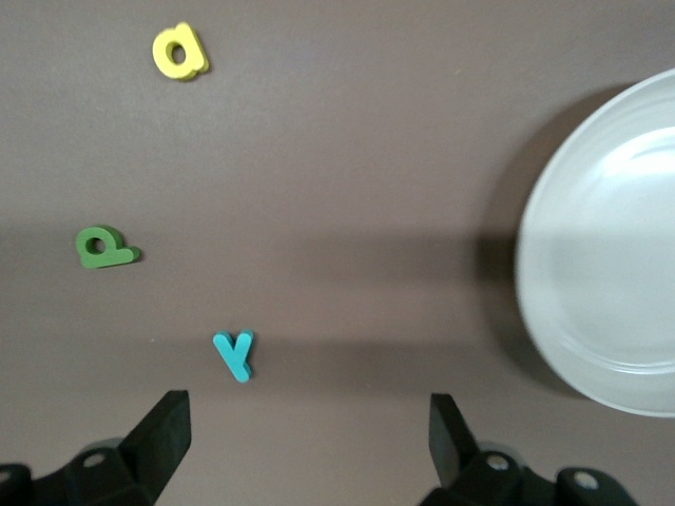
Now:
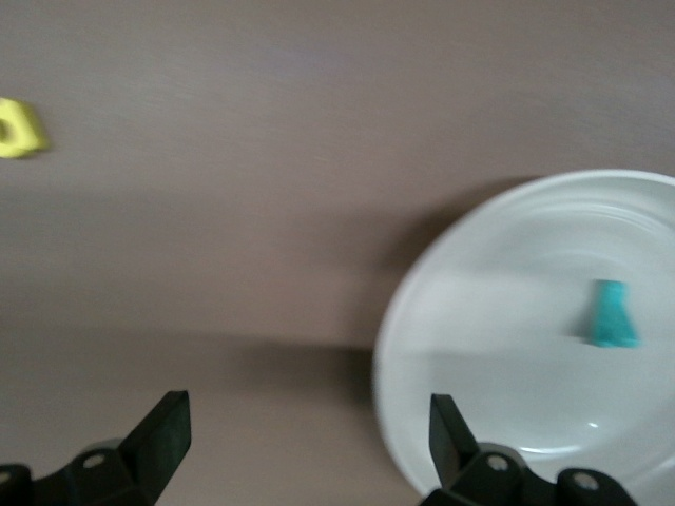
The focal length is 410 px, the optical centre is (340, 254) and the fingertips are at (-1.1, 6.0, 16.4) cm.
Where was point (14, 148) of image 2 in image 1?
[189, 70]
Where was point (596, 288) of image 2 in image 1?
out of view
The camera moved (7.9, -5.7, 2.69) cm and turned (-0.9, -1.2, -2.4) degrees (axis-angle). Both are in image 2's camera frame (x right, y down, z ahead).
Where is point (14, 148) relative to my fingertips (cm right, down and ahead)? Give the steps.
Same point in image 1: (189, 70)
Lens distortion: small
With the camera's turn undone = (189, 70) rotated by (0.9, 1.2, 2.4) degrees = (206, 58)
Parallax in x = 206 − 14 = 192 px
Pixels from centre = 206 − 340 = -134 px
Depth = (focal length × move right − pixels from centre × move ahead) ÷ parallax = (410 × 7.9 − (-134) × 2.69) ÷ 192 = (3239 − (-360.46)) ÷ 192 = 3599.46 ÷ 192 = 18.7 cm
Right of the camera ≈ -15.1 cm
Down from the camera ≈ -5.0 cm
From the fingertips = (right, down, depth) − fingertips = (-15.1, -5.0, 18.7) − (-1.1, 6.0, 16.4) = (-14.0, -11.0, 2.3) cm
Between the fingers? no
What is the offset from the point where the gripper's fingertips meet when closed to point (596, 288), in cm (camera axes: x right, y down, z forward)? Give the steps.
Same point in image 1: out of view, so can't triangulate
Depth by eye ≈ 20.5 cm
Right of the camera ≈ 13.0 cm
Down from the camera ≈ 1.7 cm
From the fingertips = (right, down, depth) − fingertips = (13.0, 1.7, 20.5) − (-1.1, 6.0, 16.4) = (14.1, -4.3, 4.1) cm
Between the fingers? no
